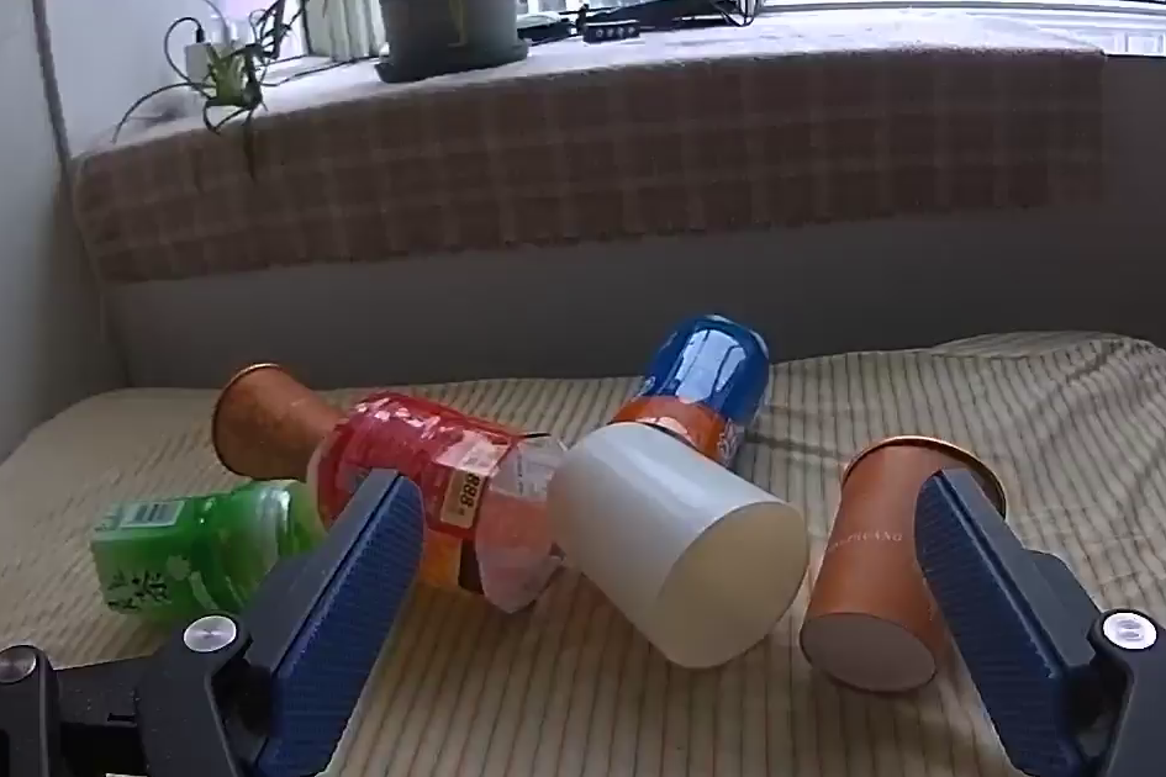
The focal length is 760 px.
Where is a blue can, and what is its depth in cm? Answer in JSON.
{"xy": [701, 392], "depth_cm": 35.9}
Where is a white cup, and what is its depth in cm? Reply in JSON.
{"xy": [701, 560], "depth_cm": 24.5}
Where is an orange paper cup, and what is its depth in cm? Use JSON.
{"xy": [872, 632], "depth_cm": 22.7}
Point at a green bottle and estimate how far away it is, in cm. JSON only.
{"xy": [188, 554], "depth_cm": 26.6}
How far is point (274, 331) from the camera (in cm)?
60.7
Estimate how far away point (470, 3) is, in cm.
62.2
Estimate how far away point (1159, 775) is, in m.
0.049
